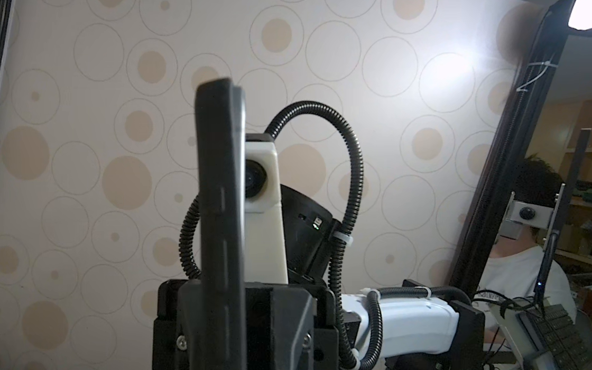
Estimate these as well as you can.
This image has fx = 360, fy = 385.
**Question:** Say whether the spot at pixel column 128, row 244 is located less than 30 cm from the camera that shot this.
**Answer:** no

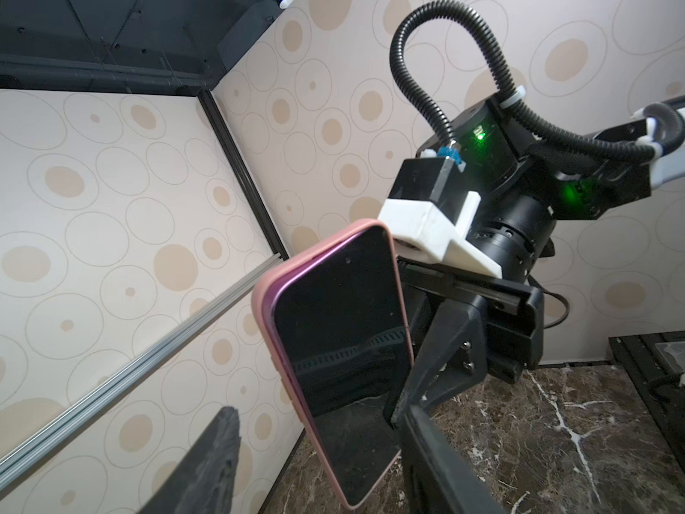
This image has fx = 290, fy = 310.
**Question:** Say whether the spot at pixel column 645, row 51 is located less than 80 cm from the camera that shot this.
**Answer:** yes

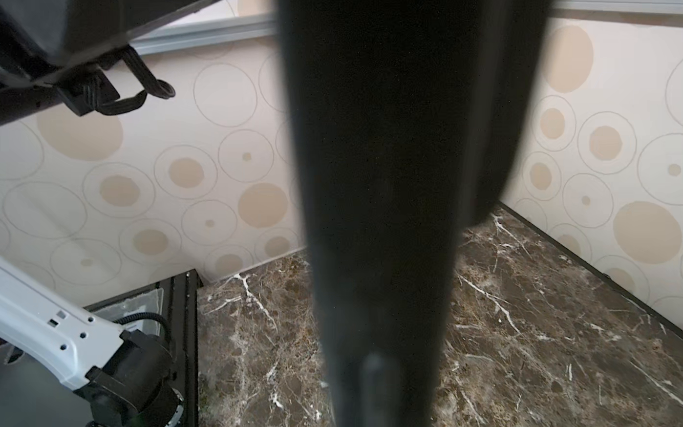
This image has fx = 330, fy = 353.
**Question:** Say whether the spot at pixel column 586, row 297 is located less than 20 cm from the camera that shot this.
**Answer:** no

